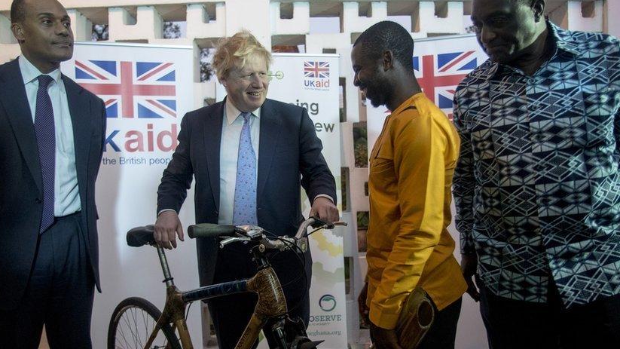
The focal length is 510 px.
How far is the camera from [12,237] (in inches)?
78.3

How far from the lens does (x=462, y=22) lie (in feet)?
11.3

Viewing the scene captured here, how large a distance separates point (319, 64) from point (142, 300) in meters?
1.77

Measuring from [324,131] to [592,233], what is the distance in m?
2.03

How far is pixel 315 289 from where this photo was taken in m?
3.21

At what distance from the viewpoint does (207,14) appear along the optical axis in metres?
3.66

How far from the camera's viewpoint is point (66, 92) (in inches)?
87.0

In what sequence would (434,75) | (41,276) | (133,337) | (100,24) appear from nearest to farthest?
(41,276), (133,337), (434,75), (100,24)

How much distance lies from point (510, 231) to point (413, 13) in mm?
2508

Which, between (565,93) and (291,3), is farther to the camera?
(291,3)

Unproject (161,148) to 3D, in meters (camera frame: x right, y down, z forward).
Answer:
(-0.90, -0.16, 3.12)

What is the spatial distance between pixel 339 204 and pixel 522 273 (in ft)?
6.06

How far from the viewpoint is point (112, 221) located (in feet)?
10.1

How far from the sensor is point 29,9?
6.89 ft

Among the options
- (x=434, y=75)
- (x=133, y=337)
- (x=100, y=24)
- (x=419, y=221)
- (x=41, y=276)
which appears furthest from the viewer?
(x=100, y=24)

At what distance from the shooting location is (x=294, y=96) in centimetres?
323

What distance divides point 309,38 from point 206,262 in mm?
1908

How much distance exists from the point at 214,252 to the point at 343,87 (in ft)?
5.97

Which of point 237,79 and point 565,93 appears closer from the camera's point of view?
point 565,93

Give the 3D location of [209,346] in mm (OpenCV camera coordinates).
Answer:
(-730, 1244, 3674)

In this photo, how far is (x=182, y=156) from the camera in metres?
2.32

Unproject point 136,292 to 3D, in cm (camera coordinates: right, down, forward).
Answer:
(-106, 72, 312)

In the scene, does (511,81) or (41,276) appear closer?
(511,81)
